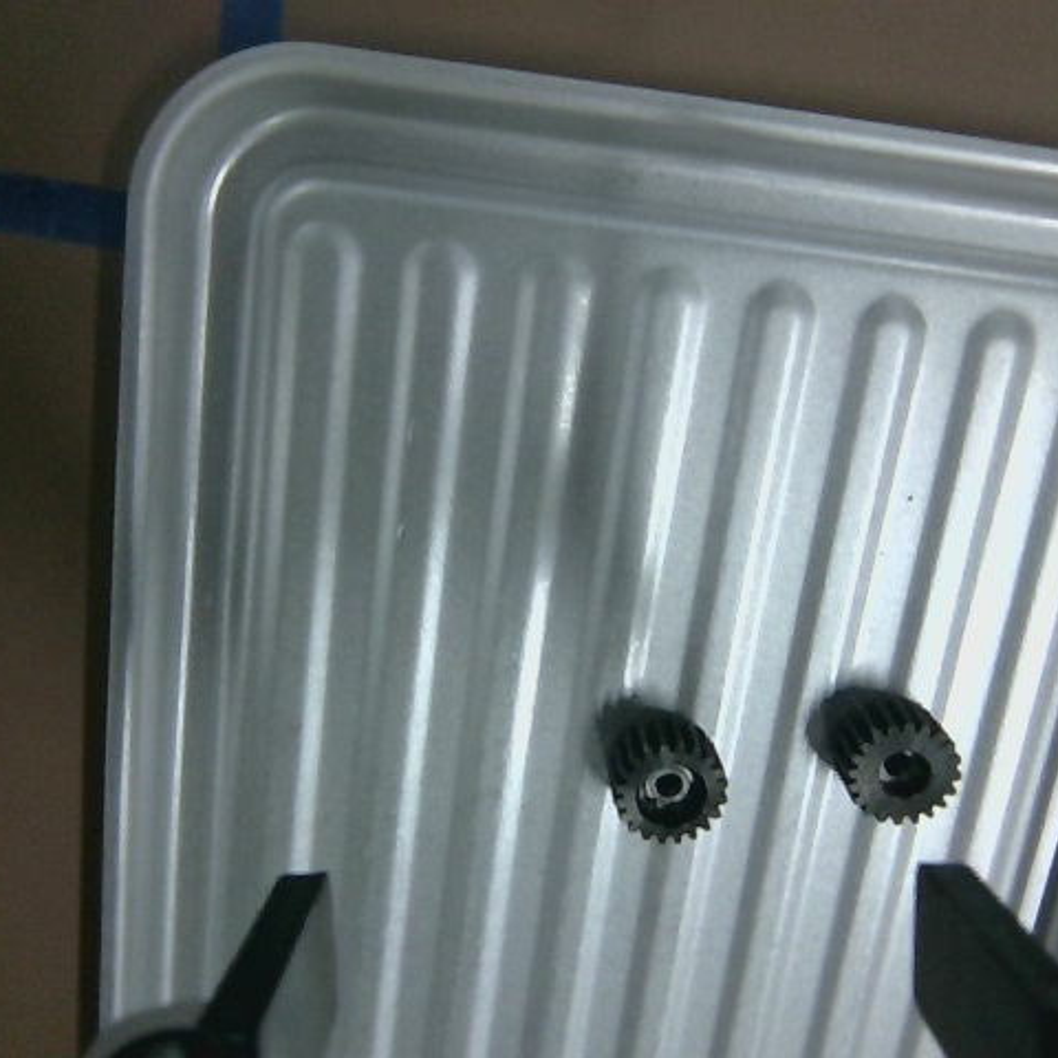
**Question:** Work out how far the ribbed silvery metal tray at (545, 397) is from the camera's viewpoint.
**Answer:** Approximately 18.5 cm.

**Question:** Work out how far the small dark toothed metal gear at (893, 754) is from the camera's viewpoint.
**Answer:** Approximately 19.6 cm.

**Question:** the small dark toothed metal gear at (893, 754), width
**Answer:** The small dark toothed metal gear at (893, 754): about 2.1 cm.

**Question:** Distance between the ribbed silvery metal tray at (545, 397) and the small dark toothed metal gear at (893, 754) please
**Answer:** My estimate is 9.5 cm.

